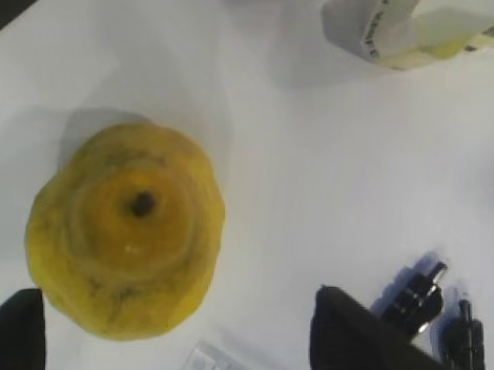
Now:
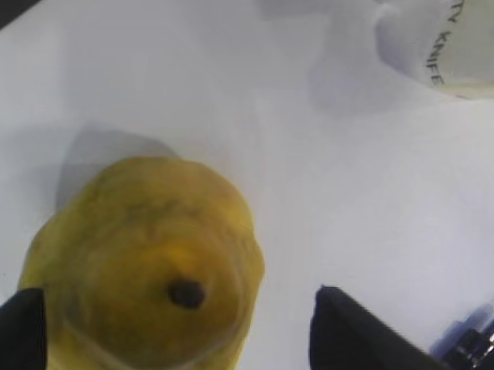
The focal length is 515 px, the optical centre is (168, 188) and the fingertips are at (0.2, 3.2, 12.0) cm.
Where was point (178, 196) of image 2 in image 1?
[147, 148]
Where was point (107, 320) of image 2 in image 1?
[89, 231]
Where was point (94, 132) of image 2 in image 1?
[86, 110]
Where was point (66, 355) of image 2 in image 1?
[64, 277]
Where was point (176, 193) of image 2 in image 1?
[146, 147]
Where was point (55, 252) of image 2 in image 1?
[53, 198]
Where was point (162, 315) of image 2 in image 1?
[127, 223]
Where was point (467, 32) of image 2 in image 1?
[396, 11]
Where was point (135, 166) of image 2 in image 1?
[115, 130]
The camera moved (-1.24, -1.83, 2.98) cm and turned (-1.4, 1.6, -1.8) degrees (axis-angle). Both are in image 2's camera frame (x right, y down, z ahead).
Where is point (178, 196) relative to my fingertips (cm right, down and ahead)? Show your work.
Match in image 1: (147, 148)
Lens distortion: small
Corrected for the turn = (147, 148) rotated by (1.4, -1.6, 1.8) degrees = (134, 134)
Disparity in y = 134 - 196 = -62 px
Pixels from centre = 134 - 188 = -54 px
Depth = (focal length * move down - pixels from centre * move ahead) / disparity = (515 * (-1.83) - (-54) * 2.98) / (-62) = (-942.45 - (-160.92)) / (-62) = -781.53 / (-62) = 12.6 cm
Right of the camera = (x - centre x) * depth / focal length = (178 - 168) * 12.6 / 515 = 0.2 cm
Down from the camera = (y - centre y) * depth / focal length = (196 - 188) * 12.6 / 515 = 0.2 cm
Offset = (right, down, depth) - fingertips = (0.2, 0.2, 12.6) - (0.2, 3.2, 12.0) = (0.0, -3.0, 0.6) cm
Would closing now pinch that exact spot? no
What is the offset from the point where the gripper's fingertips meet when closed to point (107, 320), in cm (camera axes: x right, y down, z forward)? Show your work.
Match in image 1: (89, 231)
Lens distortion: small
Corrected for the turn = (89, 231) rotated by (1.4, -1.6, 1.8) degrees = (73, 216)
Disparity in y = 216 - 320 = -104 px
Pixels from centre = 216 - 188 = 28 px
Depth = (focal length * move down - pixels from centre * move ahead) / disparity = (515 * (-1.83) - 28 * 2.98) / (-104) = (-942.45 - 83.44) / (-104) = -1025.89 / (-104) = 9.9 cm
Right of the camera = (x - centre x) * depth / focal length = (107 - 168) * 9.9 / 515 = -1.2 cm
Down from the camera = (y - centre y) * depth / focal length = (320 - 188) * 9.9 / 515 = 2.5 cm
Offset = (right, down, depth) - fingertips = (-1.2, 2.5, 9.9) - (0.2, 3.2, 12.0) = (-1.4, -0.7, -2.1) cm
Would closing now pinch that exact spot? maybe
